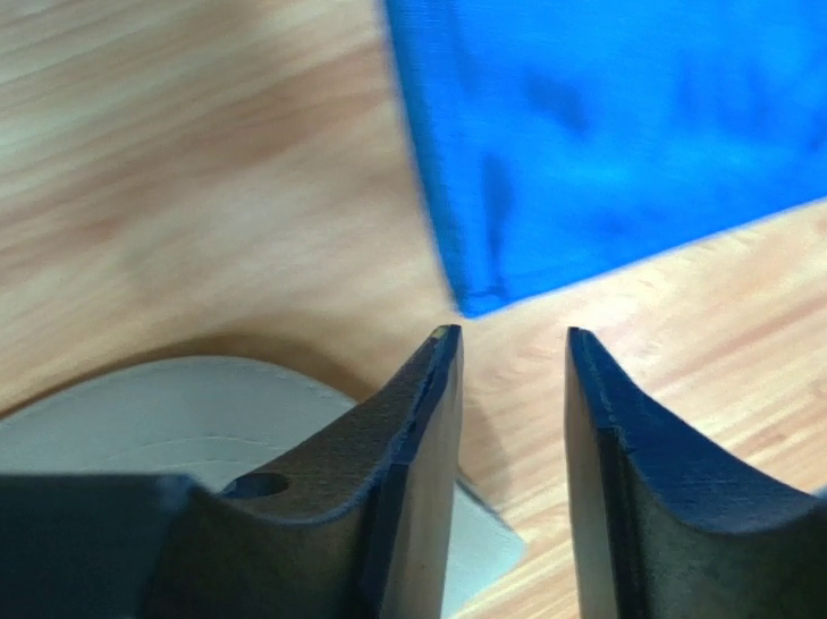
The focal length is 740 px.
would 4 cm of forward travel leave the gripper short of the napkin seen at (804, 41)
yep
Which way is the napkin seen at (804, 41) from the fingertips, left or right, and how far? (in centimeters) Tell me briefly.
From here, 7.4 cm right.
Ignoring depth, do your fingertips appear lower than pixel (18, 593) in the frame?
Nope.
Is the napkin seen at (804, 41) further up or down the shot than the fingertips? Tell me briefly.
The napkin seen at (804, 41) is further up in the shot.
